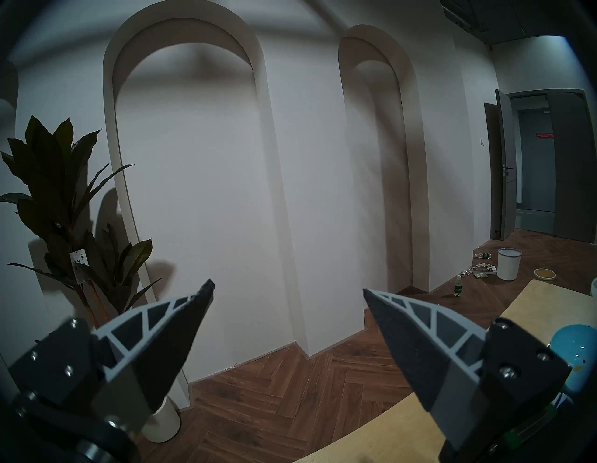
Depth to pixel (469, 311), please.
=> 1.62 m
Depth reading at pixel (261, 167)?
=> 1.39 m
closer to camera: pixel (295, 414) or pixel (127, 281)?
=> Pixel (127, 281)
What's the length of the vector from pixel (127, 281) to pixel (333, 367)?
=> 1.27 m
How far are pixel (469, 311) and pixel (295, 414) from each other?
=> 1.54 m
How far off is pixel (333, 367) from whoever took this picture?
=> 1.39 m
